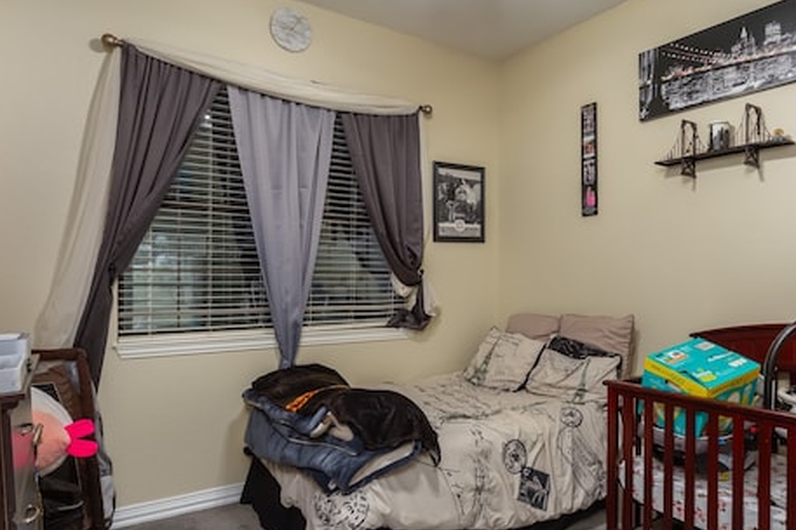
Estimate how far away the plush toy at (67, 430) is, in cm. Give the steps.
Endpoints: (43, 390), (43, 475)
Actual size ≈ 29.1 cm
Size in the image = 475 − 390 = 85 px
Focal length ≈ 560 px
Distance = focal length × actual size ÷ size in the image = 560 × 29.1 ÷ 85 = 191.7 cm
